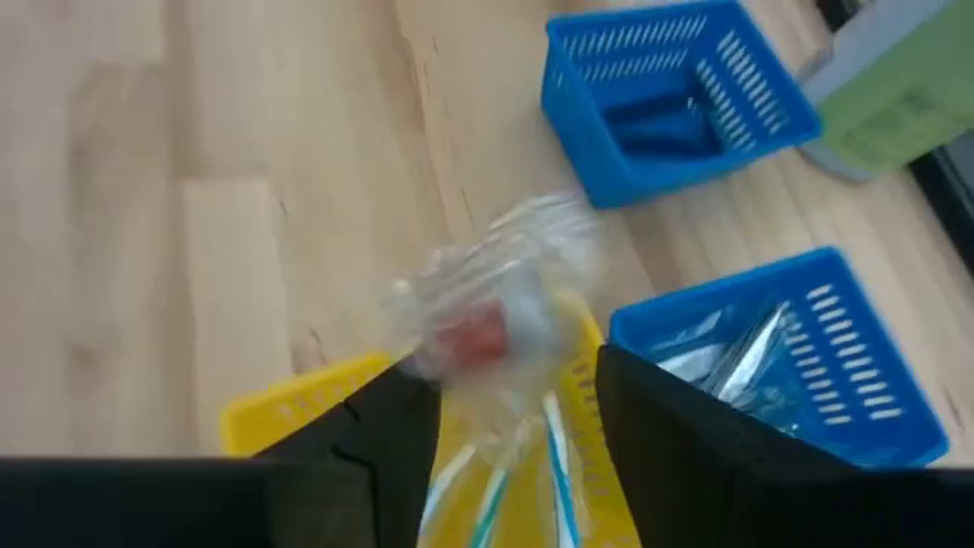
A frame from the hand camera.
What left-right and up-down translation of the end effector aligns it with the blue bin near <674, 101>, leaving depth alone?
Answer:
5.0in right; 1.9in up
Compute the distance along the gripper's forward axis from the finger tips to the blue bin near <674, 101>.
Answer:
11.0in
